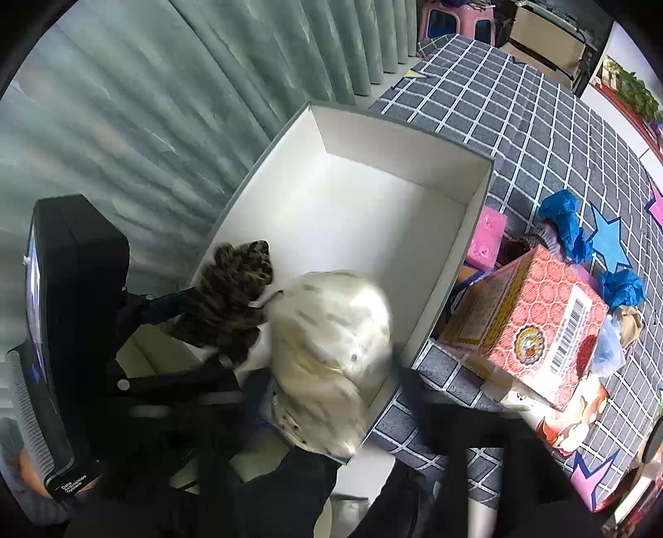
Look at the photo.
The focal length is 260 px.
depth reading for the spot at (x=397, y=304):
26.6 cm
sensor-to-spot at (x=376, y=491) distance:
68.2 cm
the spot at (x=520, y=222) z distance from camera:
25.4 cm
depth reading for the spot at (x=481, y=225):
24.5 cm
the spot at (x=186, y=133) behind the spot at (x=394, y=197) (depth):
24.2 cm
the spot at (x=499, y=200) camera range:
26.4 cm
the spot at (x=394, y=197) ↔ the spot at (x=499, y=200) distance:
14.0 cm
